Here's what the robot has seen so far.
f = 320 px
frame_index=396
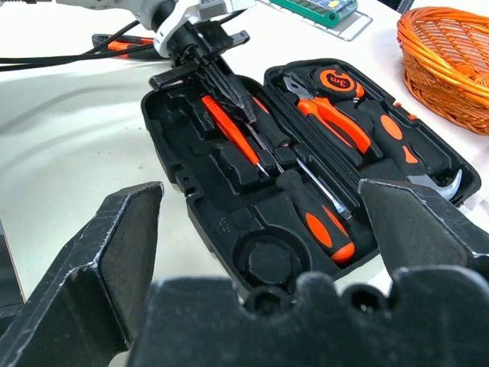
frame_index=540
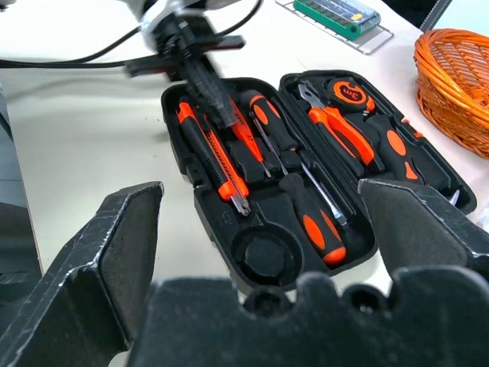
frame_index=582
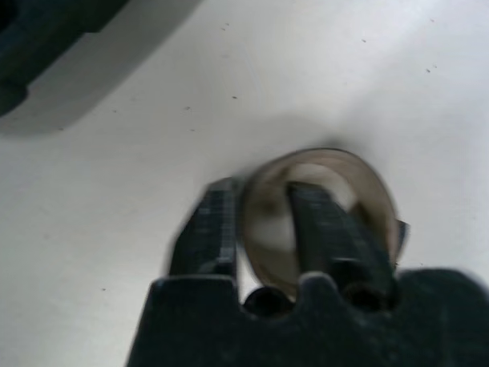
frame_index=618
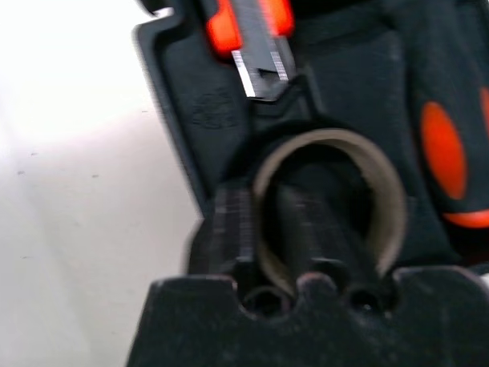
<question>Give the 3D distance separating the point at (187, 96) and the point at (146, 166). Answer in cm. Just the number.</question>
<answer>3.9</answer>
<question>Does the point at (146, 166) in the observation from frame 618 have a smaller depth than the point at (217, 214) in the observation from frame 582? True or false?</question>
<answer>false</answer>
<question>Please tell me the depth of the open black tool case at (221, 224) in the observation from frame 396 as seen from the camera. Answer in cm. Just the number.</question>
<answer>24.9</answer>
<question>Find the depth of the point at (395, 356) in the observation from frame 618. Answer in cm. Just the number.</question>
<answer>4.6</answer>
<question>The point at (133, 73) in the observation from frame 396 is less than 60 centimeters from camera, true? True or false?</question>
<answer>true</answer>
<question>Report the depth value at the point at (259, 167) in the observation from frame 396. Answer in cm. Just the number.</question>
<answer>28.3</answer>
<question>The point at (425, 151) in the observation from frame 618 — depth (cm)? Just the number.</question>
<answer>10.1</answer>
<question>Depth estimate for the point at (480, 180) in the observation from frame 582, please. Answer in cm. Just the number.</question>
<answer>11.9</answer>
